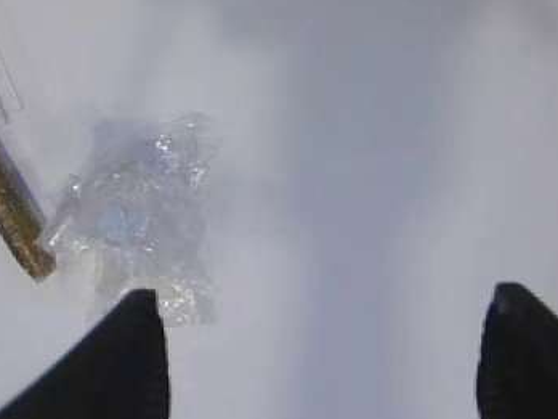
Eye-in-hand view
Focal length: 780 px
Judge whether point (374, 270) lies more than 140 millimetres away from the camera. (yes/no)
yes

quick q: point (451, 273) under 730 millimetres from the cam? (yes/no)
yes

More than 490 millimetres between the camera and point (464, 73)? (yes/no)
no

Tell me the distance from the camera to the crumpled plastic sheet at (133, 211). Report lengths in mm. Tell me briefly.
Close to 331 millimetres.

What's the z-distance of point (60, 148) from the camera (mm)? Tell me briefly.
329 millimetres or so.

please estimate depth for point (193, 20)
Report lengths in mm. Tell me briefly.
It's 324 millimetres away.

